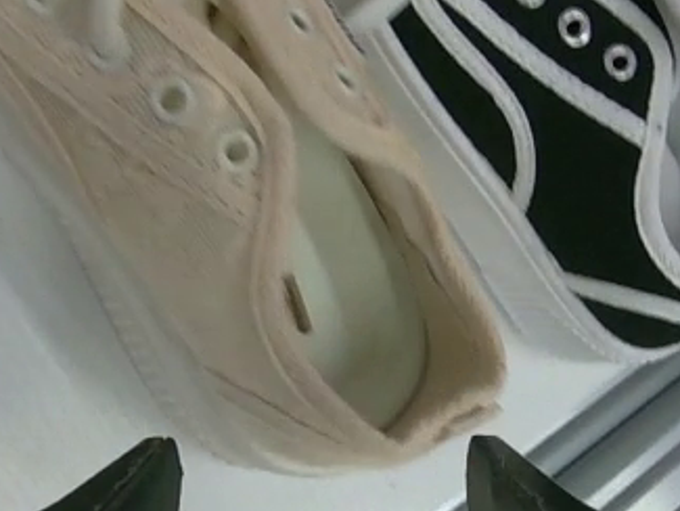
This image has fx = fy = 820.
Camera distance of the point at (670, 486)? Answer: Approx. 368 millimeters
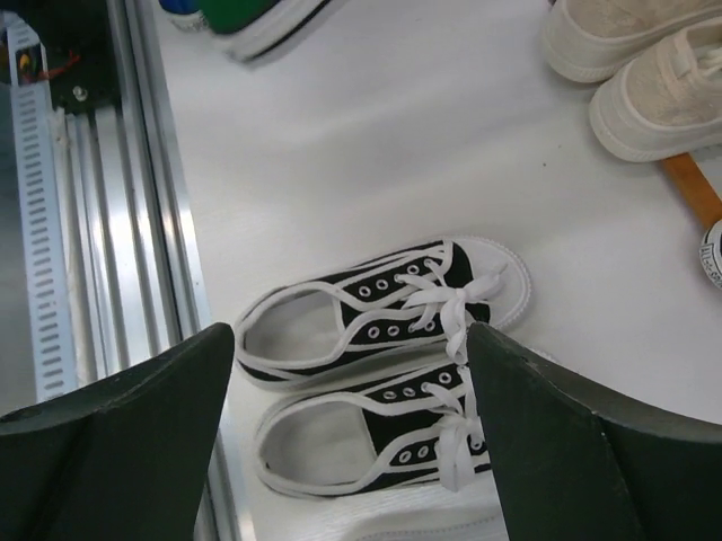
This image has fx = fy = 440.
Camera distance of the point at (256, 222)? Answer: Approx. 420 millimeters
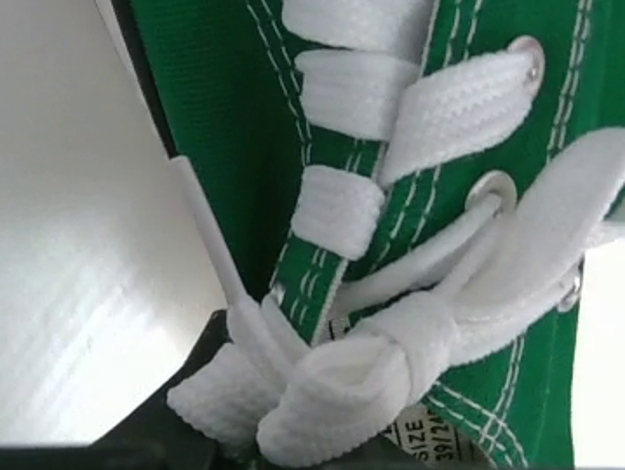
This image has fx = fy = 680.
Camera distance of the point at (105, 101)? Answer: Approx. 160 millimeters
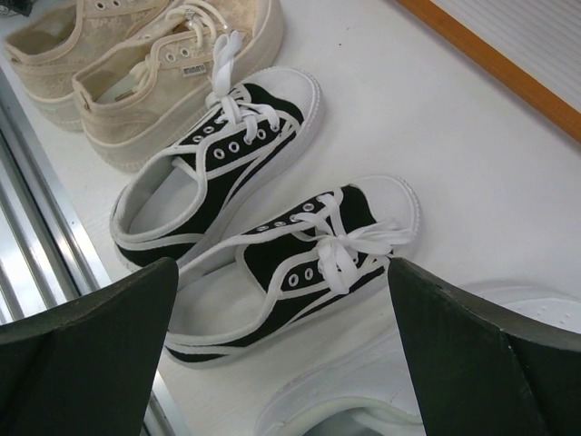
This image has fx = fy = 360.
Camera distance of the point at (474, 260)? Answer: Approx. 325 millimeters
